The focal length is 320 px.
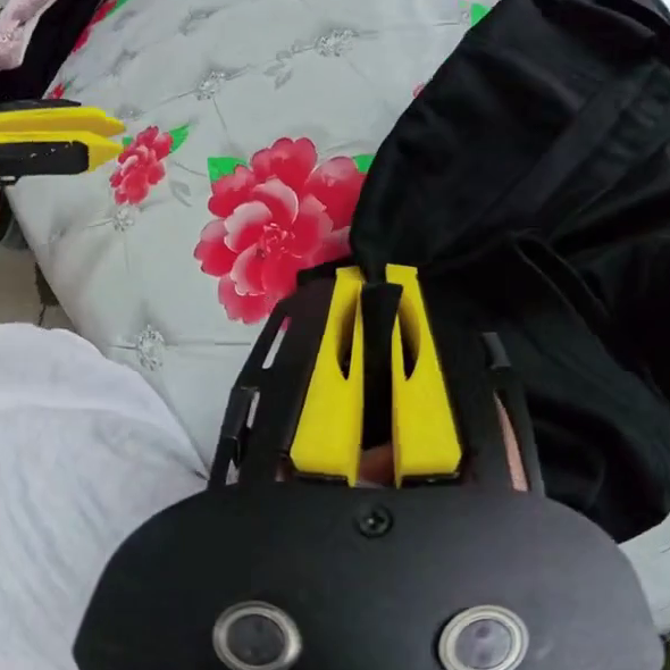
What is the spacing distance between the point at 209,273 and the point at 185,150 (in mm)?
117

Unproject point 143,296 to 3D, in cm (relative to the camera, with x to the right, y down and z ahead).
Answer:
(-16.4, -2.6, 24.6)

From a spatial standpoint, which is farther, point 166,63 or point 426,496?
point 166,63

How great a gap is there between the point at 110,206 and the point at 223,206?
0.476ft

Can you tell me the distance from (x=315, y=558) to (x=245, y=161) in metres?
0.25

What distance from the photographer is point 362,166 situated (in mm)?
193

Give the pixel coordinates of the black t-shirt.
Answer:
(599,172)

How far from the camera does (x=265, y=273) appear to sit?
8.49 inches

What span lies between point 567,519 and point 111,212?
1.203 feet

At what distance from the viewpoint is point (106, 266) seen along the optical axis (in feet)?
0.85

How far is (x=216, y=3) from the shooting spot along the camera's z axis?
0.22 m

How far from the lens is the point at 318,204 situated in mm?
203

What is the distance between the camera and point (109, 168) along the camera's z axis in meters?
0.26

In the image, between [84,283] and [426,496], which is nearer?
[426,496]

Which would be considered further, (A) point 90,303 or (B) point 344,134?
(A) point 90,303

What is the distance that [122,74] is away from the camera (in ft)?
0.84

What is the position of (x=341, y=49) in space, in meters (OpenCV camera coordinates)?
(0.000, -0.229, 0.190)

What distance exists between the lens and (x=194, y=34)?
0.23 metres

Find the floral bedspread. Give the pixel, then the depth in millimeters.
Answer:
[292,25], 200 millimeters
